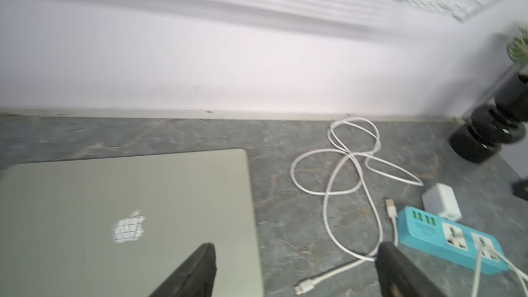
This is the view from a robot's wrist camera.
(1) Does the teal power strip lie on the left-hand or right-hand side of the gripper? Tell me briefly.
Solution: From what I can see, right.
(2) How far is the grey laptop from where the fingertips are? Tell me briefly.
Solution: It measures 0.284 metres.
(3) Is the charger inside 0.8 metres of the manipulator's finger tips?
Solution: Yes
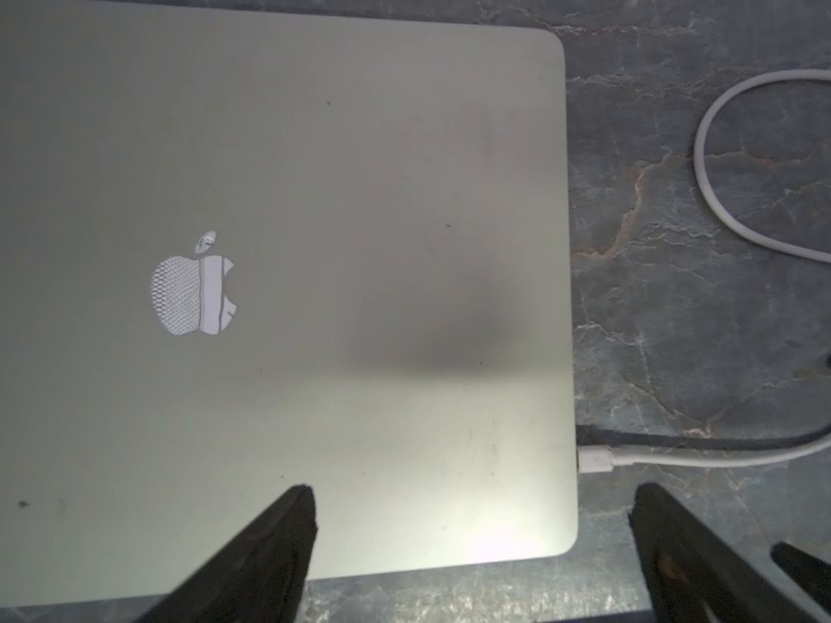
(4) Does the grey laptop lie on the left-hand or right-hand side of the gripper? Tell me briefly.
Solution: From what I can see, left.
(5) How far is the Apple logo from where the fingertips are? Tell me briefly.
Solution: It measures 0.125 metres.
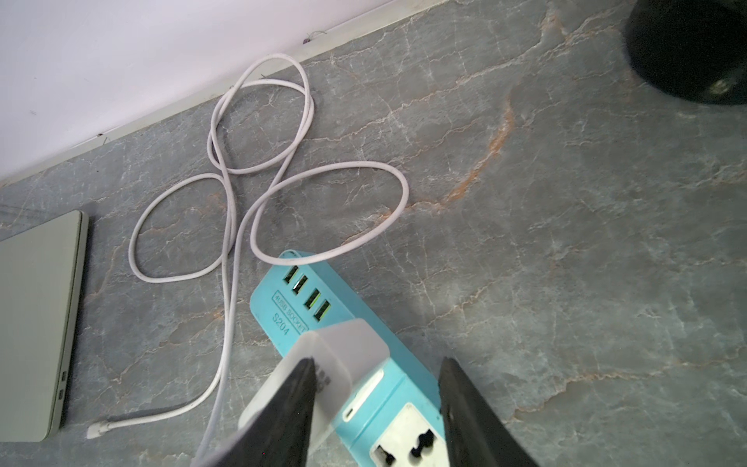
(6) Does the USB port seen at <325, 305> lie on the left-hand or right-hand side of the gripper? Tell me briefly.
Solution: From what I can see, left.
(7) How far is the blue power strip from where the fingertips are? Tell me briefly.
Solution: It measures 0.071 metres.
